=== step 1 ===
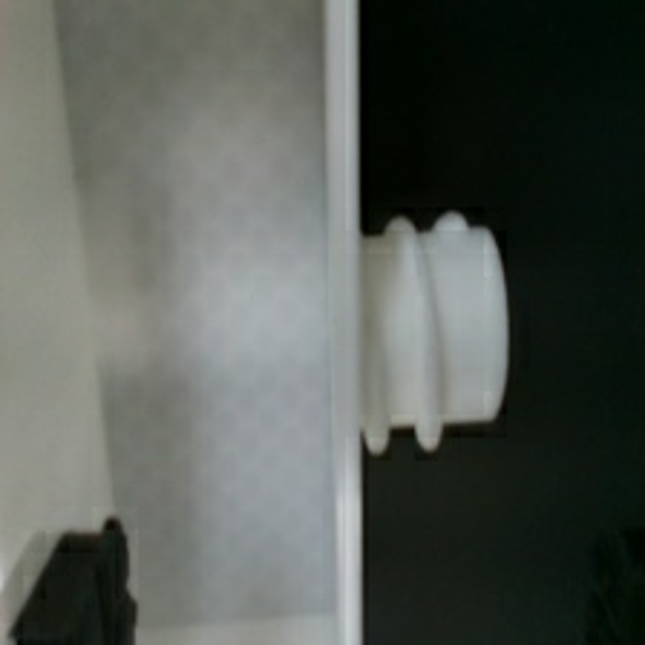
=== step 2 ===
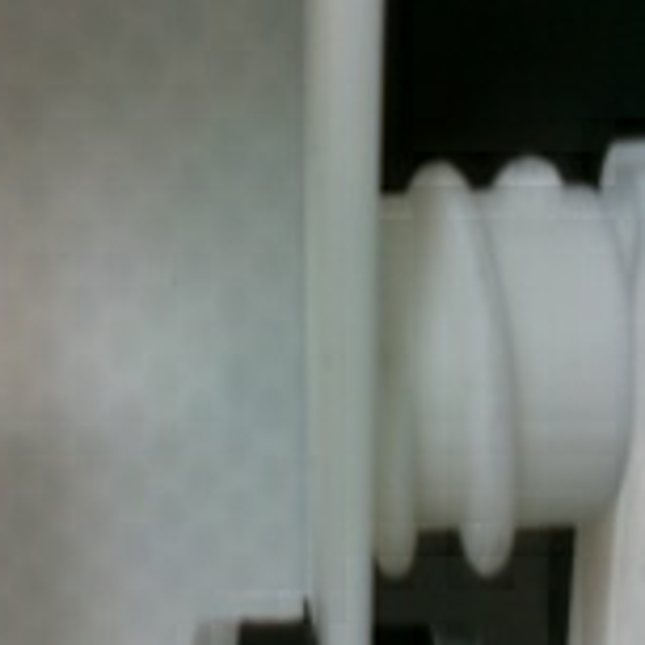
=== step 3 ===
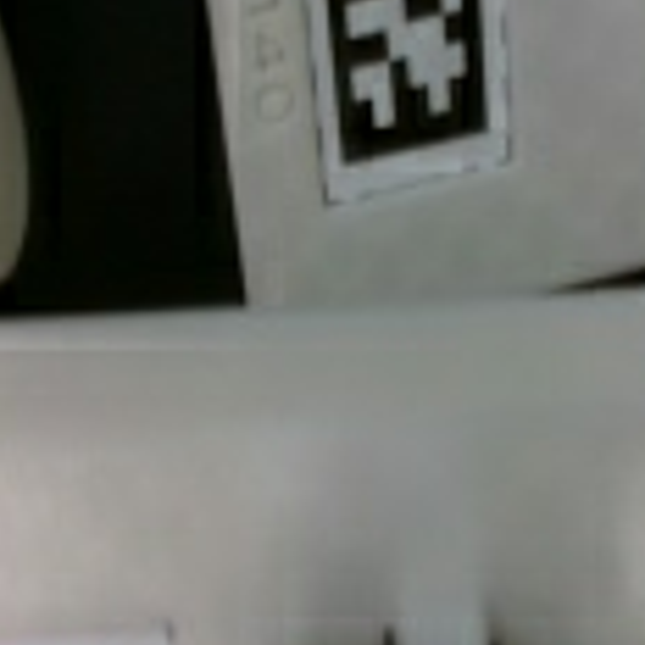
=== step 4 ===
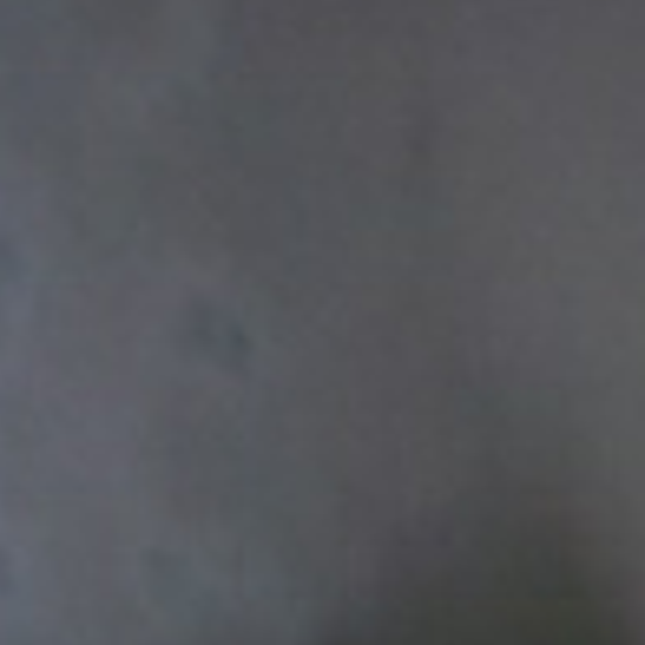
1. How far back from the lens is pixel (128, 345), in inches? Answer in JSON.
{"result_in": 8.2}
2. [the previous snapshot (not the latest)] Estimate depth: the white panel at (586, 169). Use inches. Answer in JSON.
{"result_in": 4.6}
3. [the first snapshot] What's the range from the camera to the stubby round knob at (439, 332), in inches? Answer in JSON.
{"result_in": 3.1}
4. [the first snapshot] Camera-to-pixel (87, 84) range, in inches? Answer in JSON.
{"result_in": 4.1}
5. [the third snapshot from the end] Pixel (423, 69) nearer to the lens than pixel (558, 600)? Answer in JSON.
{"result": true}
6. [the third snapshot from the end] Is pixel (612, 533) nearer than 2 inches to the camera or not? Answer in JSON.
{"result": false}
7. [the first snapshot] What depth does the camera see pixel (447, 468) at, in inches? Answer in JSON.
{"result_in": 4.9}
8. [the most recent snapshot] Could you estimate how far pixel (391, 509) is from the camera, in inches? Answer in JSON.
{"result_in": 8.3}
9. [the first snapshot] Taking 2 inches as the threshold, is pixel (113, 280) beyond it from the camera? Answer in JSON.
{"result": true}
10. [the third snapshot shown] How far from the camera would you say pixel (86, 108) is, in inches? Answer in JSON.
{"result_in": 5.2}
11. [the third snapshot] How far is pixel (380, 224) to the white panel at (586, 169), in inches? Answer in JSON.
{"result_in": 1.1}
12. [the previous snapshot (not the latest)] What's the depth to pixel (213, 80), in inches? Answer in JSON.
{"result_in": 5.1}
